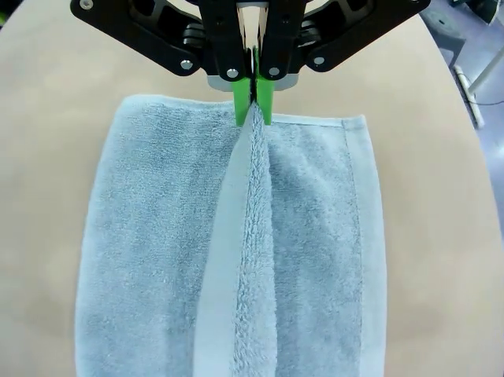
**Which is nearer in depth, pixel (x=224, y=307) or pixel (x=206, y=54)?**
Pixel (x=206, y=54).

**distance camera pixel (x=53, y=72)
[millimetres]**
215 mm.

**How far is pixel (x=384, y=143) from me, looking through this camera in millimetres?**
196 mm.

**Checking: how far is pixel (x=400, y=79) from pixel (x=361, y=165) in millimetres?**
106 mm.

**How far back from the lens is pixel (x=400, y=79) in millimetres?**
223 mm.

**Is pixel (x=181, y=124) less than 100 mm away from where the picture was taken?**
No.

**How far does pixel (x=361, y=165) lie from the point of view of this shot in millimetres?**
188 mm.

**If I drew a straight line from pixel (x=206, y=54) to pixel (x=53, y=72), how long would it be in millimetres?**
219 mm.

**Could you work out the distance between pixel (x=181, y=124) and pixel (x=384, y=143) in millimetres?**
147 mm.

